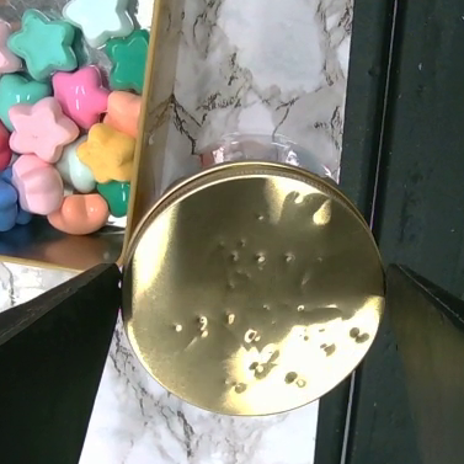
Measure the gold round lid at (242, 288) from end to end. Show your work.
Real size: about 7.9 cm
Edge pixels: (123, 288), (383, 288)
Apparent size = 383 - 123 = 260 px
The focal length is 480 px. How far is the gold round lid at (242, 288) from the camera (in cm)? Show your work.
Distance from the camera = focal length * real size / apparent size = 480 * 7.9 / 260 = 14.6 cm
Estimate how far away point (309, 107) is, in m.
0.199
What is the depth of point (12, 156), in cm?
18.6
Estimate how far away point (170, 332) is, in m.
0.151
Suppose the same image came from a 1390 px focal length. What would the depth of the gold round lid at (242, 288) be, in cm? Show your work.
Distance from the camera = focal length * real size / apparent size = 1390 * 7.9 / 260 = 42.2 cm
